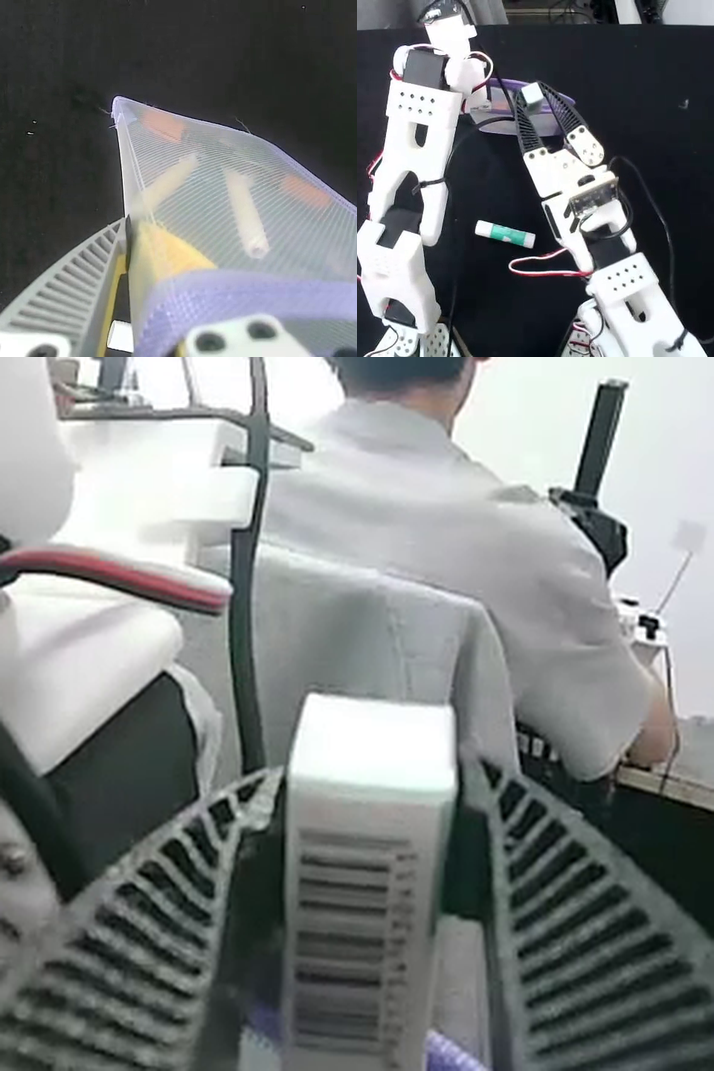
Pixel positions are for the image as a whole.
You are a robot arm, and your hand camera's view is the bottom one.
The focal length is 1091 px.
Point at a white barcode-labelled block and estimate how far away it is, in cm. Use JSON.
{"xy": [360, 950], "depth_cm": 13.1}
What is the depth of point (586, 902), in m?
0.104
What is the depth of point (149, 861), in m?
0.110
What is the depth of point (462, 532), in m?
0.927
